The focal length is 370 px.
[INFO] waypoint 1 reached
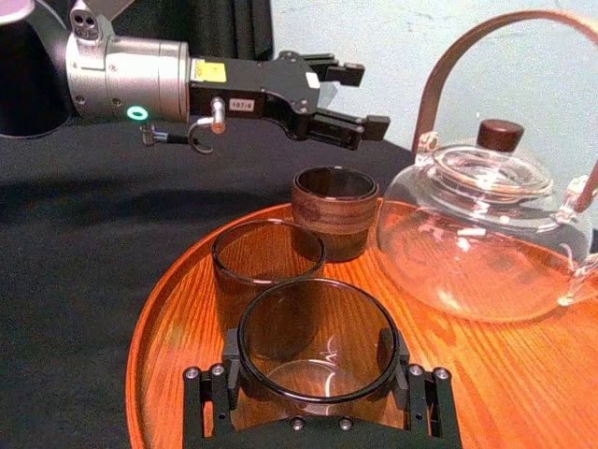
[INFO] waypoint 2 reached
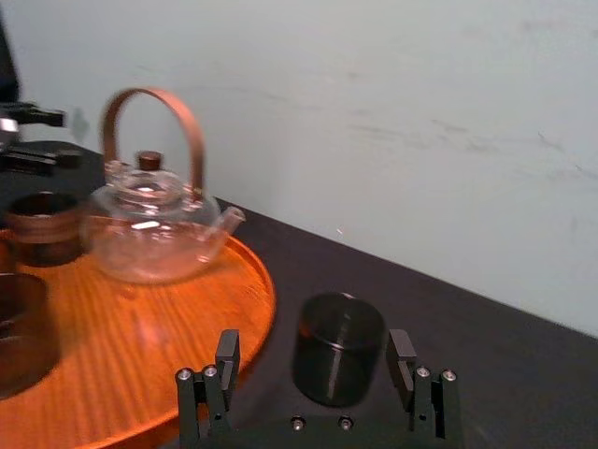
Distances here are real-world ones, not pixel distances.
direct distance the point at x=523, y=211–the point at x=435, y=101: 16.2 cm
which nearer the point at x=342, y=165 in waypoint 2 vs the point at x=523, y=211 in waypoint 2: the point at x=523, y=211 in waypoint 2
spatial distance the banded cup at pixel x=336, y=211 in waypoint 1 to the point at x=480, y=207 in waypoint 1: 10.2 cm
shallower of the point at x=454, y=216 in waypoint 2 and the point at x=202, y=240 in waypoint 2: the point at x=202, y=240 in waypoint 2
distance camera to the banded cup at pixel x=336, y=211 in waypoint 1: 29.0 cm
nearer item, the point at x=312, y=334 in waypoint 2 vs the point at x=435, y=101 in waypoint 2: the point at x=312, y=334 in waypoint 2
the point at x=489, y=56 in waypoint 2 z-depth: 38.9 cm
